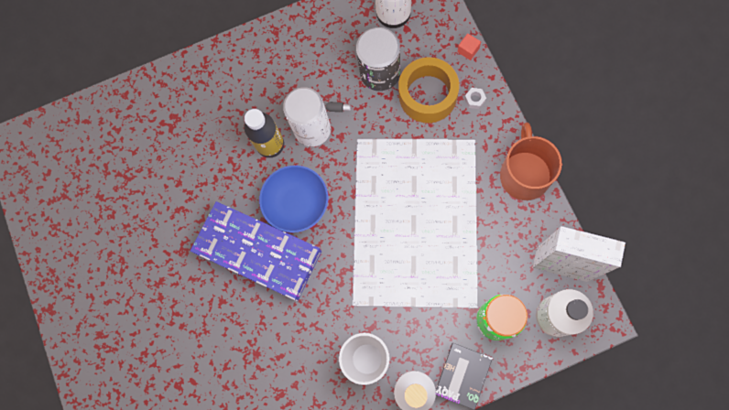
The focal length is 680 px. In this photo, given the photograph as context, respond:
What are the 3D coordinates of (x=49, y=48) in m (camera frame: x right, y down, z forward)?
(-0.938, -0.469, 2.038)

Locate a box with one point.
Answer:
(462, 376)

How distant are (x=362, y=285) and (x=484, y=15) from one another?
1.132m

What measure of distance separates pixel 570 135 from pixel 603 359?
60.9 cm

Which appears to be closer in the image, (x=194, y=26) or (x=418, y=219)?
(x=418, y=219)

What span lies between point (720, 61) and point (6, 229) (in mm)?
2065

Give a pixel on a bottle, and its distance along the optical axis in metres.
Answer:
(564, 313), 1.006 metres

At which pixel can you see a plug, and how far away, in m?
(337,106), 1.220 m

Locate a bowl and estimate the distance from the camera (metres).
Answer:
(293,199), 1.200 metres

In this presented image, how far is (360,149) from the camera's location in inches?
47.92

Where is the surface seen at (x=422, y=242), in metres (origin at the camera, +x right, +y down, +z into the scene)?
(0.101, 0.066, 1.172)

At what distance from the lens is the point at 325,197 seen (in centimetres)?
117.3

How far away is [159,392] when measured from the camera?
1141 millimetres

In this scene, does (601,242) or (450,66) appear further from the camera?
(450,66)

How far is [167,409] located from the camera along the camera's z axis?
1133 millimetres

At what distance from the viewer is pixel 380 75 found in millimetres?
1169

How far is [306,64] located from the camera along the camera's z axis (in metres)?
1.262

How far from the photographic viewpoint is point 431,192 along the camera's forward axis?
1191mm

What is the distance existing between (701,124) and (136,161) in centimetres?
149.7

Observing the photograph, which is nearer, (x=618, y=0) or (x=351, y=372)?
(x=351, y=372)

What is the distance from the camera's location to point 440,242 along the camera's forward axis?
46.08 inches
